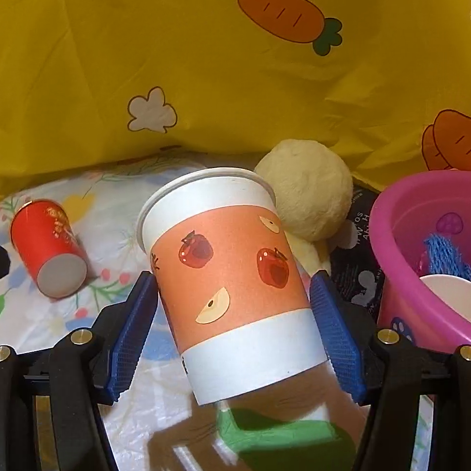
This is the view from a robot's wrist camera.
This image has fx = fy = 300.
If the cream plush ball were picked up and set down at the red paper cup located at x=51, y=252, it would have traveled across the image to the left.
From the camera's view, relative to the yellow carrot-print cloth located at x=37, y=35, the orange apple-print paper cup located at x=244, y=329 is on the right.
The vertical direction in the picture that takes the red paper cup located at x=51, y=252 to the cream plush ball is up.
versus the red paper cup located at x=51, y=252, the orange apple-print paper cup located at x=244, y=329 in camera depth: closer
Along the image's vertical axis, the yellow carrot-print cloth located at x=37, y=35 is displaced from the red paper cup located at x=51, y=252 in this direction: up.
the yellow carrot-print cloth located at x=37, y=35 is the destination; in depth from the camera, the orange apple-print paper cup located at x=244, y=329 goes farther
